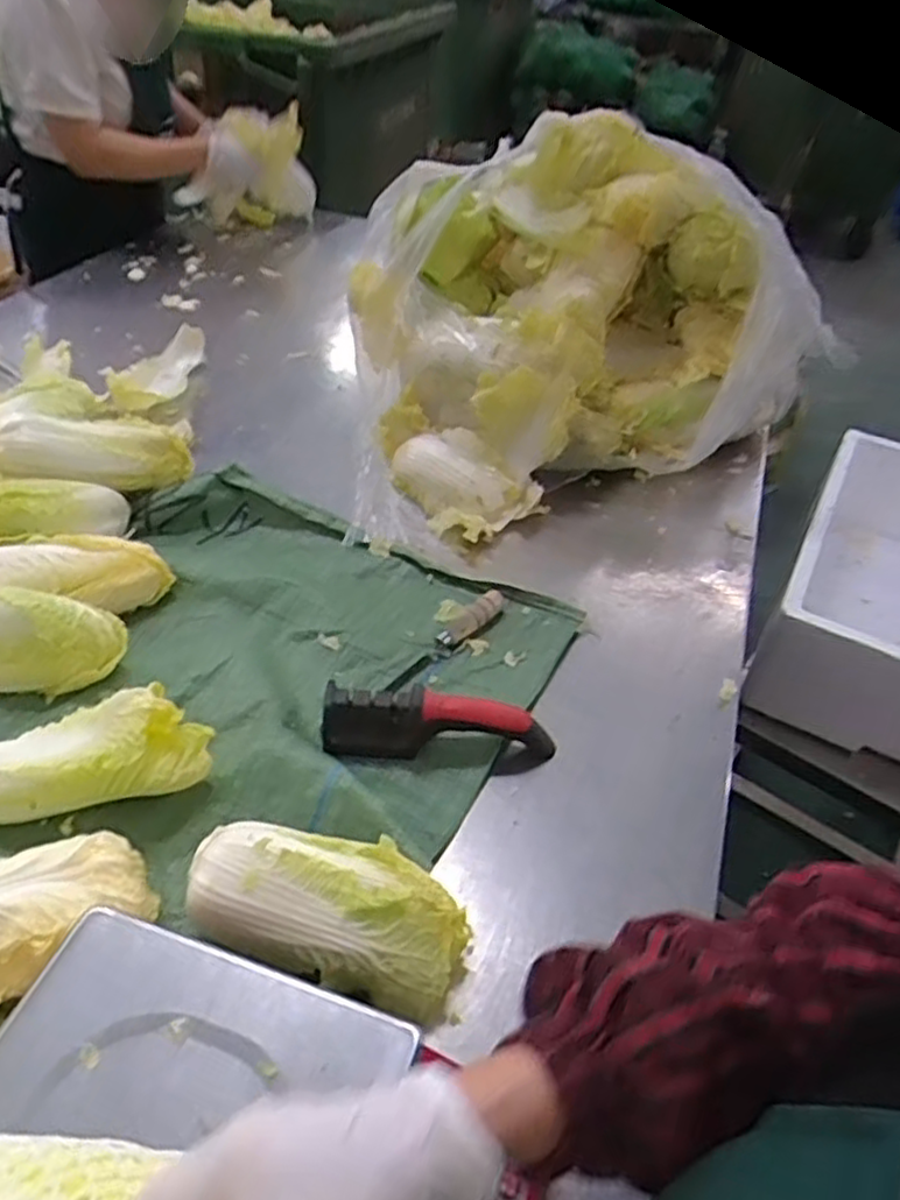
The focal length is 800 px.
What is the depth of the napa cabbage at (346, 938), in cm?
57.3
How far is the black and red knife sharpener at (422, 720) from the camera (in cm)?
71.3
